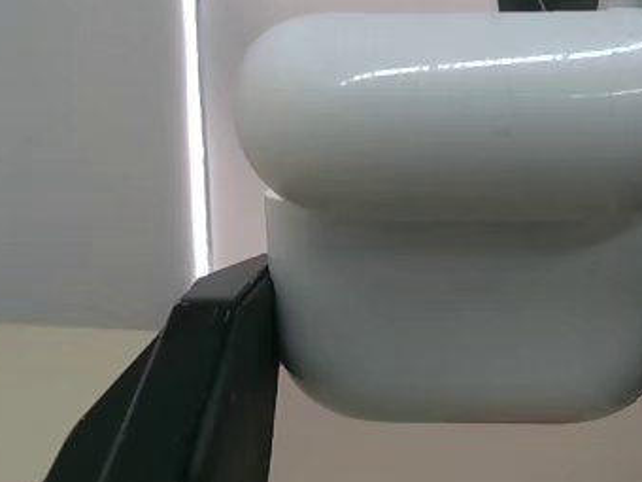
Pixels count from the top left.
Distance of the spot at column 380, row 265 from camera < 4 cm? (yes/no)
No.
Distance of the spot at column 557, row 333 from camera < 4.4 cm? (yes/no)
No.
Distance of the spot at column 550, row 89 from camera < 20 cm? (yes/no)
Yes.
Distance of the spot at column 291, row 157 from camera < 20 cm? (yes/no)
Yes.
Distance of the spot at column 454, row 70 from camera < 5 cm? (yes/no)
No.
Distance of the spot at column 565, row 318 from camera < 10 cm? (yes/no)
Yes.
